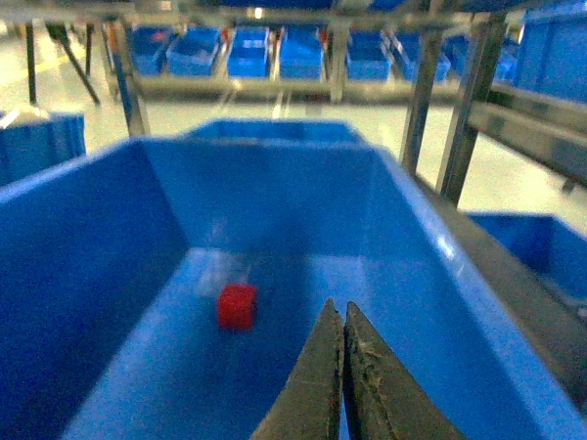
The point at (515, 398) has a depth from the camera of 14.6 cm.
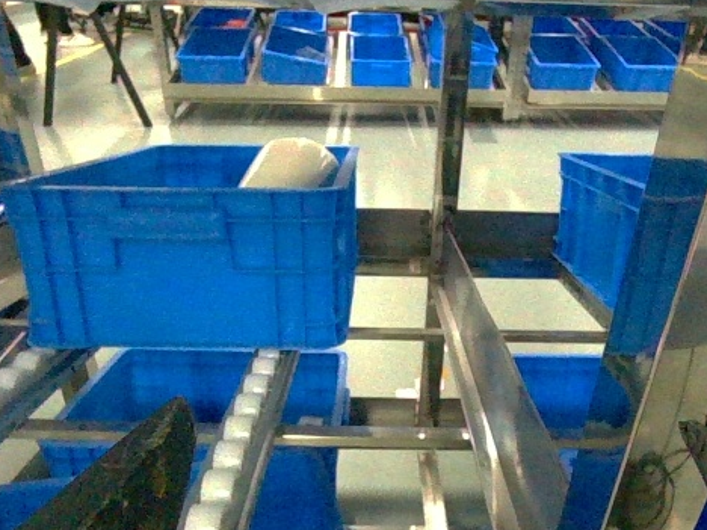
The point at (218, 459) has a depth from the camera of 46.0 cm.
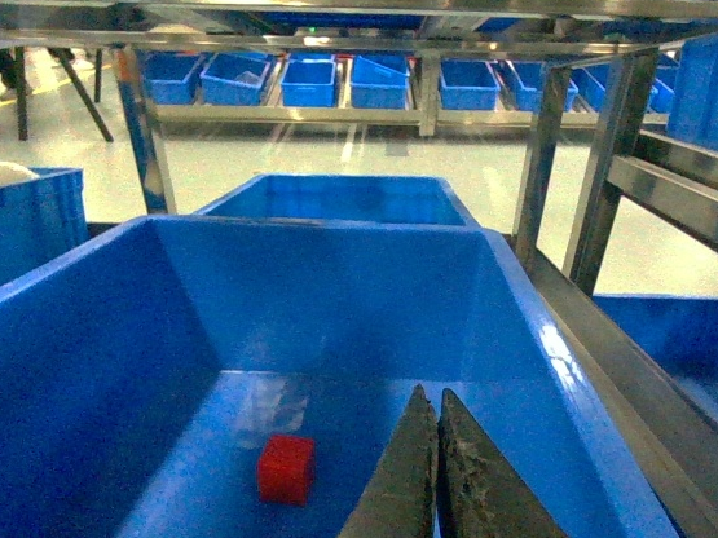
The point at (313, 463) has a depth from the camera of 40.7 cm.
